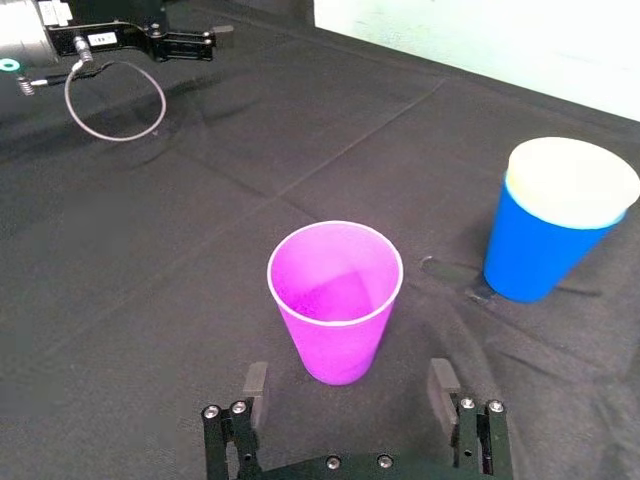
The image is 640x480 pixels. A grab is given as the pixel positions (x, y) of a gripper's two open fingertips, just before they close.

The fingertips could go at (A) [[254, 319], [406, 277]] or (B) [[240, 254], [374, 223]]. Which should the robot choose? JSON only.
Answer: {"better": "A", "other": "misses"}

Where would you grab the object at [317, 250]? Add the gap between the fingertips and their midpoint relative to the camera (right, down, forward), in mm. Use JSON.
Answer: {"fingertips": [[254, 306], [417, 303]], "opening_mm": 85, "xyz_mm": [6, 30, 205]}

